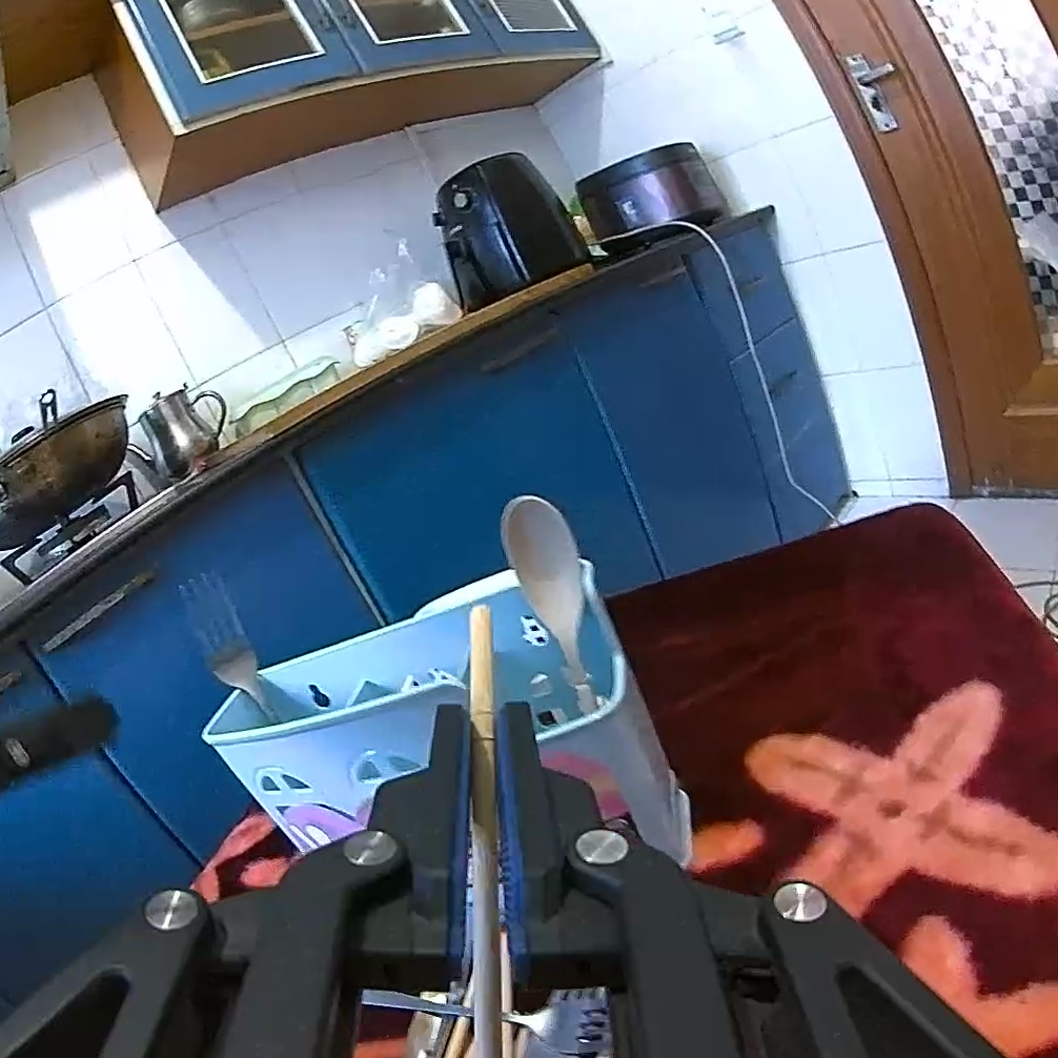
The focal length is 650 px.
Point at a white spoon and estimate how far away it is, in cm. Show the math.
Position in the image: (541, 555)
Opposite edges: (533, 612), (592, 584)
Span in the image = √((592 - 533)² + (612 - 584)²) = 65 px
Real span ≈ 2.7 cm
Distance = focal length × real span / span in the image = 650 × 2.7 / 65 = 27.0 cm
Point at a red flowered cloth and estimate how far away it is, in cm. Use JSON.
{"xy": [896, 671], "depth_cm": 29.1}
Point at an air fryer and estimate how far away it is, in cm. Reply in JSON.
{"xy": [507, 220], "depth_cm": 107.9}
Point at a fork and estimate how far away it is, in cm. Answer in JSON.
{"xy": [229, 652], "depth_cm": 31.3}
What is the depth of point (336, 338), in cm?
126.5
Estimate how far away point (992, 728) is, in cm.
22.1
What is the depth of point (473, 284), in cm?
117.0
